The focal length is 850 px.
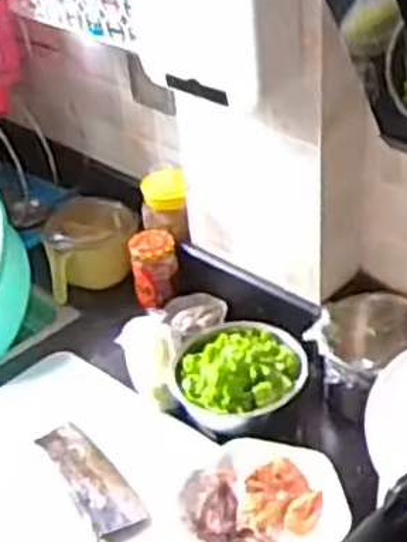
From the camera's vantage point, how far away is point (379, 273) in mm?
1144

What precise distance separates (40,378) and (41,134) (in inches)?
16.98

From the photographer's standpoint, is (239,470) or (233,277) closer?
(239,470)

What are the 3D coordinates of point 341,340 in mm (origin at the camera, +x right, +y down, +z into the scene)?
(179, 91, 1086)

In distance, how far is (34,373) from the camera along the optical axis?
48.18 inches

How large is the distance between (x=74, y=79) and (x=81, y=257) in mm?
302

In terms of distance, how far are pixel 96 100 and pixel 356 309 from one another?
23.28 inches

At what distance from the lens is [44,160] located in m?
1.44

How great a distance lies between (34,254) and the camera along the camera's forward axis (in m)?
1.35

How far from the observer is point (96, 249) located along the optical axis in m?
1.31

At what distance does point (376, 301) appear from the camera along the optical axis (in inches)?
42.96

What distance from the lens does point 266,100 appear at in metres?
0.93

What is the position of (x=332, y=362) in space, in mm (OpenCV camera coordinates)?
(162, 115, 1050)

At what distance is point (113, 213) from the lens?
4.680ft

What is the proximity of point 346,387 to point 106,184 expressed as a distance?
0.60 metres

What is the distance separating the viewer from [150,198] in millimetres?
1280

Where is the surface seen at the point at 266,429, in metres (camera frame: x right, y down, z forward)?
(0.084, 0.211, 1.112)

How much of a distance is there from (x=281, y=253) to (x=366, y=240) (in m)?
0.12

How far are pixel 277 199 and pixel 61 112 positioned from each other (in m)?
0.48
